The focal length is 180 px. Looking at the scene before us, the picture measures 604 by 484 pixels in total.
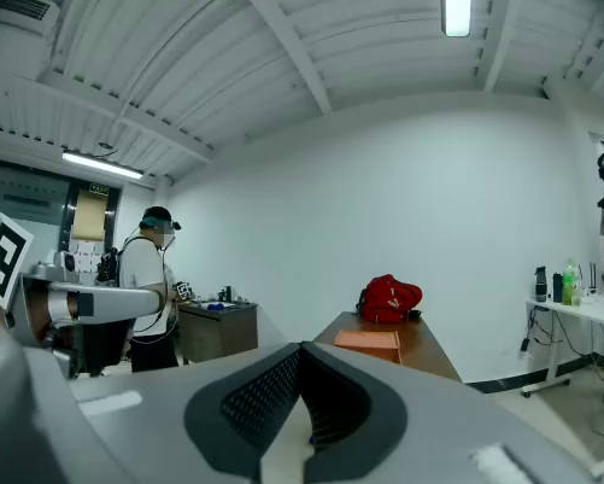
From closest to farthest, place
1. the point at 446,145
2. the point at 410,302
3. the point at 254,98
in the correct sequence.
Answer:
the point at 410,302 → the point at 446,145 → the point at 254,98

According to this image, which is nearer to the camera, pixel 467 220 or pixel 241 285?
pixel 467 220

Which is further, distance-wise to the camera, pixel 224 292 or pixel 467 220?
pixel 224 292

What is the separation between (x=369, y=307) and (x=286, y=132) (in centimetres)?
193.5

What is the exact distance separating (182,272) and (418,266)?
9.486 feet

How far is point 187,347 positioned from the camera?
152.7cm

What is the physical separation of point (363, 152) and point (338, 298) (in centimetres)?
126.4

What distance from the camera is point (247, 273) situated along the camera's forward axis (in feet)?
5.993

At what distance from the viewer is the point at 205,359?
138.8cm

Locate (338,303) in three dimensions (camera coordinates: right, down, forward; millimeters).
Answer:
(291, 491, 1388)

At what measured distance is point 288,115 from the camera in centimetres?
189.5

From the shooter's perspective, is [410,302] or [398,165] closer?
[410,302]

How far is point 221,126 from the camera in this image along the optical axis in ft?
6.533

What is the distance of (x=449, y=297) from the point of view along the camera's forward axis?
3.416 ft

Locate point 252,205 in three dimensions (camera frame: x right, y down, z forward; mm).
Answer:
(-532, -395, 1929)

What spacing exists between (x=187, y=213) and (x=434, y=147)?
311.9 cm

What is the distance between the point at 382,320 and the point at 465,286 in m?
0.691

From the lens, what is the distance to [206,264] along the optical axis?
214.9 cm

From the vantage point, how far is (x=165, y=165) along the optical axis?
103.01 inches

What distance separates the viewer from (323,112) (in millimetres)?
1691

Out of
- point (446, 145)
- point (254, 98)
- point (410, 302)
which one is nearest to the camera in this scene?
point (410, 302)

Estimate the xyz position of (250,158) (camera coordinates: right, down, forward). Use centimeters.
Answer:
(-61.8, -100.4, 206.9)

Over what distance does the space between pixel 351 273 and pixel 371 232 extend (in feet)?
1.173
